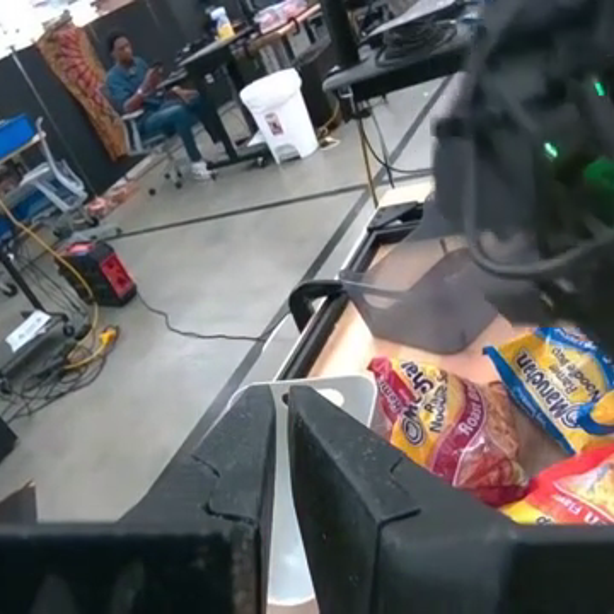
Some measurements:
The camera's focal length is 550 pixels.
(1) Tell me whether the blue-and-yellow packet located at [556, 374] is left or right of the chicken packet located at [451, 415] in the image.
Solution: Right
(2) gripper goes 0.2 m forward, fingertips past the blue-and-yellow packet located at [556, 374]?
Solution: No
(3) Would the gripper's fingertips be short of the chicken packet located at [451, 415] after a 0.16 m push forward?
Solution: Yes
(4) What's the vertical direction in the image for the gripper to approach the chicken packet located at [451, 415]?
Solution: Down
